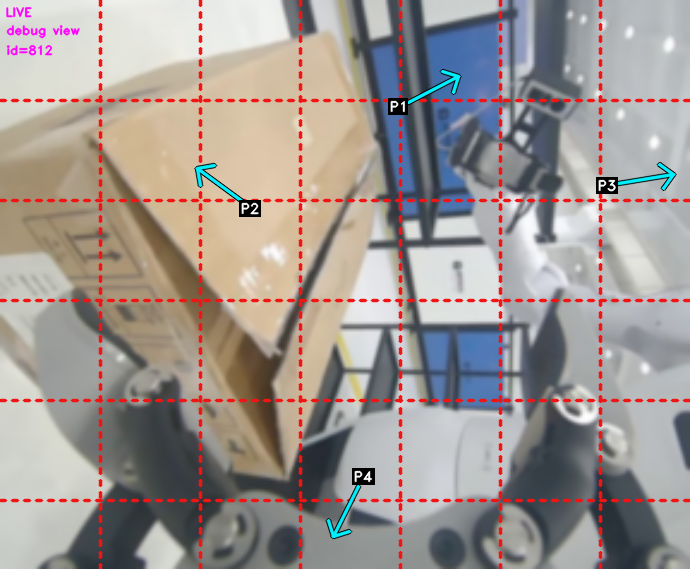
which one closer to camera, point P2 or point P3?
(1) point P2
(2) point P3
1
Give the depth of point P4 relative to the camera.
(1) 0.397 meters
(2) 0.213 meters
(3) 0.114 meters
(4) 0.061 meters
4
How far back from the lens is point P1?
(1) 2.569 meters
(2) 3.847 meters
1
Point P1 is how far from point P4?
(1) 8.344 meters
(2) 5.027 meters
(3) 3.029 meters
3
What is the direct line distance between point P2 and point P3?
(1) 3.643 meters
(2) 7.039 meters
2
